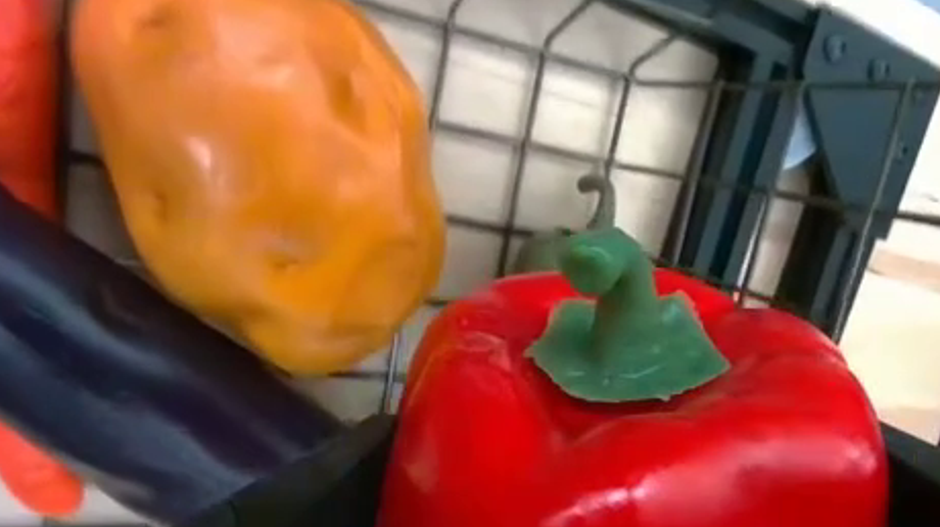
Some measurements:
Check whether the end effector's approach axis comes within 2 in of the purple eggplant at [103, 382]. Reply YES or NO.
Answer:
NO
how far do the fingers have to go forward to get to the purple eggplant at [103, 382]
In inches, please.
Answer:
About 0.9 in.
